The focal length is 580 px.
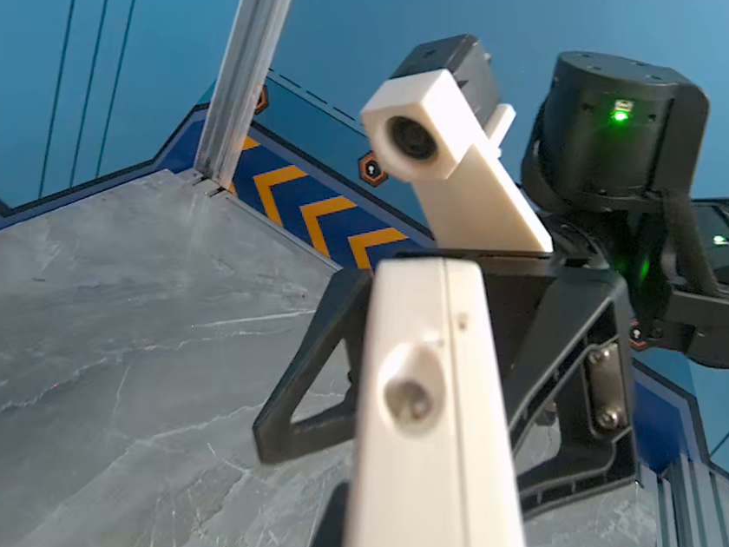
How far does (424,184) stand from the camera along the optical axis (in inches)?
8.68

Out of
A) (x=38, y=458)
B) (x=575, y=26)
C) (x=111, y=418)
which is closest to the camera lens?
(x=38, y=458)

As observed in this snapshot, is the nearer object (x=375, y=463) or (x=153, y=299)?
(x=375, y=463)

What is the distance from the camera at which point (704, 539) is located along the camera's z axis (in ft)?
2.133

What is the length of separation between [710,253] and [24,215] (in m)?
0.621

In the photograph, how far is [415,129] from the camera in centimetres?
20.4

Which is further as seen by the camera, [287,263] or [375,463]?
[287,263]

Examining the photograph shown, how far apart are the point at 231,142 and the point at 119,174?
6.40 inches

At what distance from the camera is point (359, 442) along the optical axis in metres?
0.077

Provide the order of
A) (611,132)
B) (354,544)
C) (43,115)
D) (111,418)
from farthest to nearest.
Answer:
(43,115) > (111,418) > (611,132) > (354,544)

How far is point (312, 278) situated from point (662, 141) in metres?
0.527

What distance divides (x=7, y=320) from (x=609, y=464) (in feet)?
1.649

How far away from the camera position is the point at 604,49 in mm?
610

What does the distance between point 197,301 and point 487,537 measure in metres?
0.590

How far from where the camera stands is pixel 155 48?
0.644m

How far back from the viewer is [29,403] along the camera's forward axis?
482 millimetres

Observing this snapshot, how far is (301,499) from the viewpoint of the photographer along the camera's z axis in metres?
0.507

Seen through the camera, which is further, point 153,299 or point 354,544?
point 153,299

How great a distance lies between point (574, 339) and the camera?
0.180 m

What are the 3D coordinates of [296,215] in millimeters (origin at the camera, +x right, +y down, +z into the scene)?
(-96, -83, 858)

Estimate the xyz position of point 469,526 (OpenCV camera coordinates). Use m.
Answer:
(0.012, 0.025, 0.067)

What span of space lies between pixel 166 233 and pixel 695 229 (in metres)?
0.570

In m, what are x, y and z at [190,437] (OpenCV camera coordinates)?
(-0.138, 0.119, 0.511)
